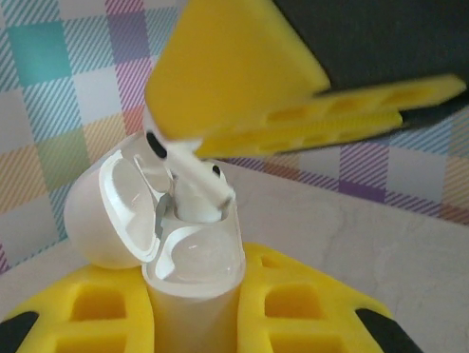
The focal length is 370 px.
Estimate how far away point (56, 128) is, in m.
0.607
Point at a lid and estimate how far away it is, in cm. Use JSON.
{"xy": [112, 222], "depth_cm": 6.4}
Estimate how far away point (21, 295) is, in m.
0.499
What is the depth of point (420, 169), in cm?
64.1
